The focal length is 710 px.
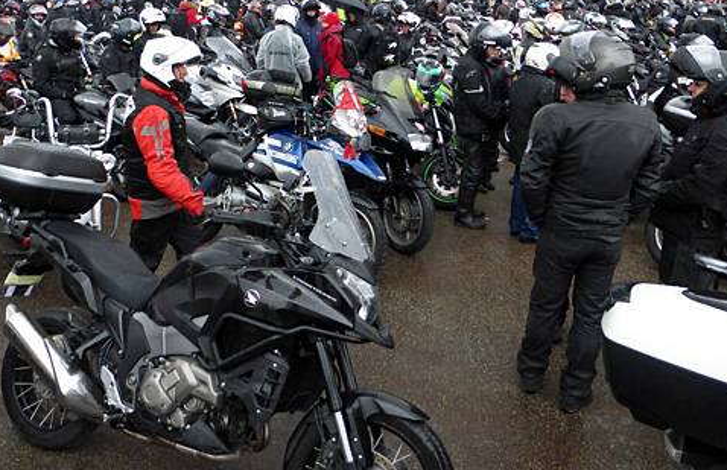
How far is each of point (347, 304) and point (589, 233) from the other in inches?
67.8

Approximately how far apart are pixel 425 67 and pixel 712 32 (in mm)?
9438

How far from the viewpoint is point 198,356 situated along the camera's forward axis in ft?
8.88

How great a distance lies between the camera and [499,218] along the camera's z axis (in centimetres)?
708

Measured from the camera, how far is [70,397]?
295cm

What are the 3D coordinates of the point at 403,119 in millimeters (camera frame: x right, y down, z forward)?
(341, -986, 6005)

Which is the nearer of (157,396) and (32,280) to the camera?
(157,396)

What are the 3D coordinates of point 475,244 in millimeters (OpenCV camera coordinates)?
(987, 78, 6345)

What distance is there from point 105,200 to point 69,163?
14.2 ft

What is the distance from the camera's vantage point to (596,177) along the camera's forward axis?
356cm

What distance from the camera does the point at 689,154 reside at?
4165 mm

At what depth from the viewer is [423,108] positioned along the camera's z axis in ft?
22.2

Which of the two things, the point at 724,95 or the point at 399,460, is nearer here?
the point at 399,460

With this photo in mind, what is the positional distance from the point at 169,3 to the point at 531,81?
21.0 meters

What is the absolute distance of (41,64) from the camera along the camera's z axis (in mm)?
6943

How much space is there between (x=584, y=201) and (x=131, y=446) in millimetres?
2523

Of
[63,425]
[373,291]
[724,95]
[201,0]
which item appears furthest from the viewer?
[201,0]

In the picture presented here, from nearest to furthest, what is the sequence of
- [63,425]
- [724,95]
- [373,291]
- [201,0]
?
[373,291] < [63,425] < [724,95] < [201,0]

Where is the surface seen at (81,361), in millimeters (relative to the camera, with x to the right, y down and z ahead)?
(-1251, 560, 3083)

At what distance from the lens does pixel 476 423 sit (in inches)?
147

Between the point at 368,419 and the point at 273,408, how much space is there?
36cm

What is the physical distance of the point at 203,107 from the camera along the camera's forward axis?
25.2ft

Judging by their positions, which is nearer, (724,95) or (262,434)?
(262,434)
